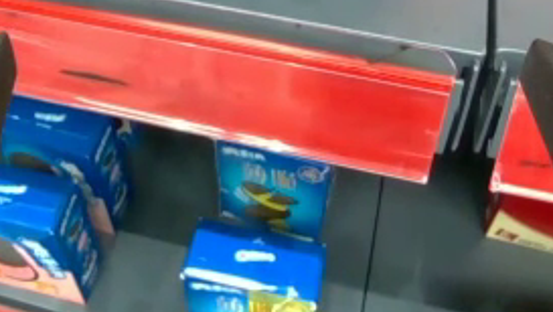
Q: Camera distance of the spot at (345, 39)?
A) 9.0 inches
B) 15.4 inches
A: A)
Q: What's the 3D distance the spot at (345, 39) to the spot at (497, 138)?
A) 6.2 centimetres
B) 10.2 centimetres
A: A)
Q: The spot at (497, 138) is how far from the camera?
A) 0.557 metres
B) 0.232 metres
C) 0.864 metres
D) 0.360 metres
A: B)
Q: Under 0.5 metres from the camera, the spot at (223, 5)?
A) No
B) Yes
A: B)
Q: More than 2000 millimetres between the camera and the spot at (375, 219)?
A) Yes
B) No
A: B)
